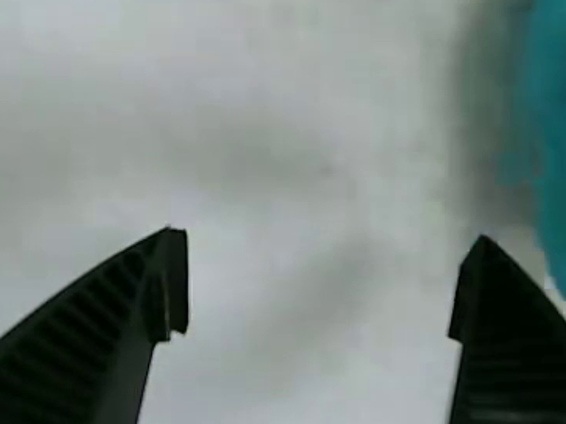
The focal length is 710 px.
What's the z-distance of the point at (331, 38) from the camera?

12.9 centimetres

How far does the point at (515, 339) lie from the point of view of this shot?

10.3 centimetres

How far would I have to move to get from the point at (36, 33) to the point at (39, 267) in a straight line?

5.4 centimetres

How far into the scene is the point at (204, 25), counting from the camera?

12.4 centimetres

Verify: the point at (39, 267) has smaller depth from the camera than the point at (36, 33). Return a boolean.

false

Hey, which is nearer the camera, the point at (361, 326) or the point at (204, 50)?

the point at (204, 50)

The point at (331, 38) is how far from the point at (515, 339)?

5.9 centimetres

